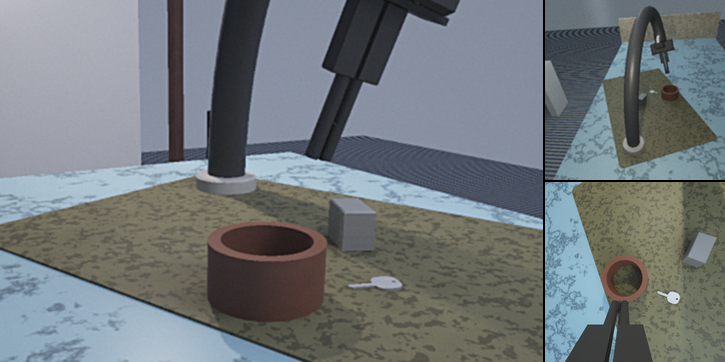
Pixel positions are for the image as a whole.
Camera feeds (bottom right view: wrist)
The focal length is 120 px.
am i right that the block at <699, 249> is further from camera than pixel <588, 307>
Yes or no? no
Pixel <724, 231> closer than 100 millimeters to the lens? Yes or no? no
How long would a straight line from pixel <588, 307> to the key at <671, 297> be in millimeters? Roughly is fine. 204 millimeters
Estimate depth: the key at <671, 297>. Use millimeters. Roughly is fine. 264 millimeters
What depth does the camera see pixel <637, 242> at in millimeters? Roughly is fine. 297 millimeters
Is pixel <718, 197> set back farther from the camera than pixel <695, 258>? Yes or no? yes
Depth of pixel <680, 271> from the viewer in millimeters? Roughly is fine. 273 millimeters
